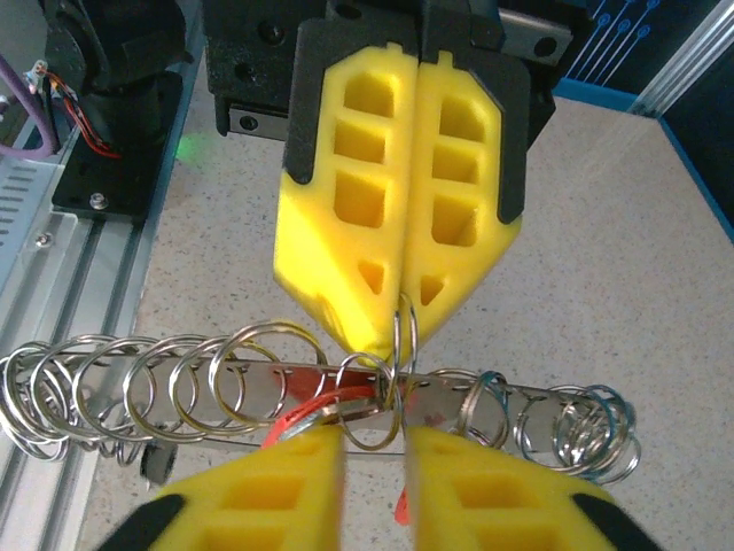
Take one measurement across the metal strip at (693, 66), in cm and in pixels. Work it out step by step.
True span ~ 5.3 cm
Edge pixels: (677, 52), (702, 74)
Span in the image = sqrt((702 - 677)**2 + (74 - 52)**2) = 33 px
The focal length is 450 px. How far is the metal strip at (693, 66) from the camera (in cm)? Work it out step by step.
Distance from the camera = focal length * true span / span in the image = 450 * 5.3 / 33 = 72.3 cm
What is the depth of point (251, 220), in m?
0.408
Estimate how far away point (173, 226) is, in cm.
38.3
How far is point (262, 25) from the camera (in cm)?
11.0
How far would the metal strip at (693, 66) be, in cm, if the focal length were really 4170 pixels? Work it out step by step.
Distance from the camera = focal length * true span / span in the image = 4170 * 5.3 / 33 = 669.7 cm
